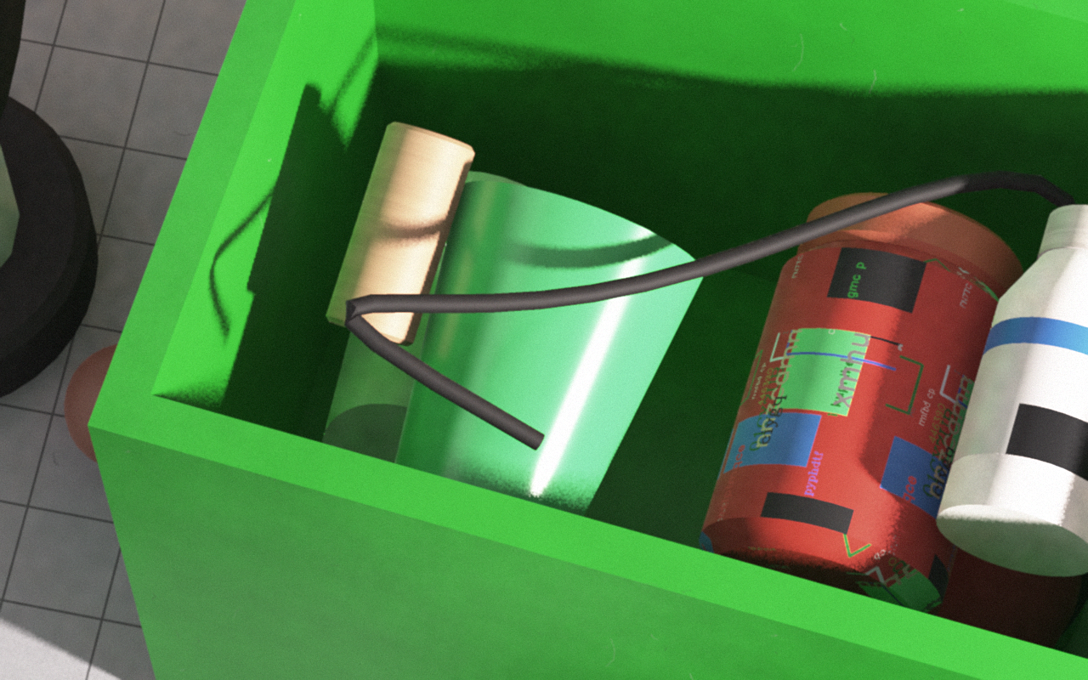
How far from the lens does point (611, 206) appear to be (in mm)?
1311

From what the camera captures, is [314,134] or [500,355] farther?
[314,134]

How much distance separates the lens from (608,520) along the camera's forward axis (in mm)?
1292

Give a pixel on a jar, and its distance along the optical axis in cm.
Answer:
(862, 404), 112.2 cm

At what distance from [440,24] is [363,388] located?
0.12m

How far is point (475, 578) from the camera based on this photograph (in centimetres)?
108.8

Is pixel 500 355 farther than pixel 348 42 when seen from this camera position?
No

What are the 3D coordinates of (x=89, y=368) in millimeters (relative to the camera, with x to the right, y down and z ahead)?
(-139, 9, 1278)

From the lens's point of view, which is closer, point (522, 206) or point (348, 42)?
point (522, 206)

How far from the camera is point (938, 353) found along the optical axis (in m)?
1.13

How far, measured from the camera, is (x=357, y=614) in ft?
3.75

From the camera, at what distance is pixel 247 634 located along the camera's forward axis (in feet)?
3.90

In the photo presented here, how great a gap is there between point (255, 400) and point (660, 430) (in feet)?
0.48

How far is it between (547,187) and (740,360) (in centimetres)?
8.2

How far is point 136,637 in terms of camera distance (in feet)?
4.20

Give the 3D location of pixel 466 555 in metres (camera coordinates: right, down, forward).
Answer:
(-0.020, 0.055, 1.074)

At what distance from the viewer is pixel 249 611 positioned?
3.837 feet

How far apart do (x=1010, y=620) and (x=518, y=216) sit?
184mm
